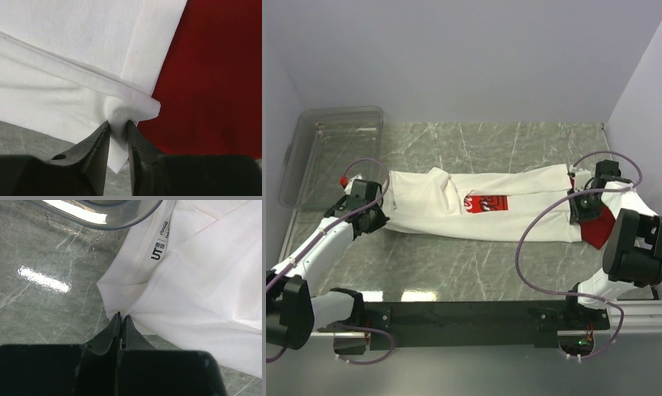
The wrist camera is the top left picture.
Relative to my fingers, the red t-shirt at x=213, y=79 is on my right.
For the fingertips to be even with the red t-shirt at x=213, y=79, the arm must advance 1 centimetre.
